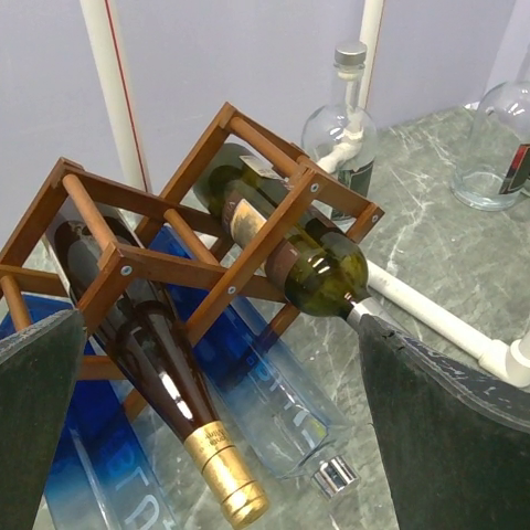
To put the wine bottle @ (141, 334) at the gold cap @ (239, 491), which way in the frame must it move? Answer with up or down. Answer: Down
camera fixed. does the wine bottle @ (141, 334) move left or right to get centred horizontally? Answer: Right
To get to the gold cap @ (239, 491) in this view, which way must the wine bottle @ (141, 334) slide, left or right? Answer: Right
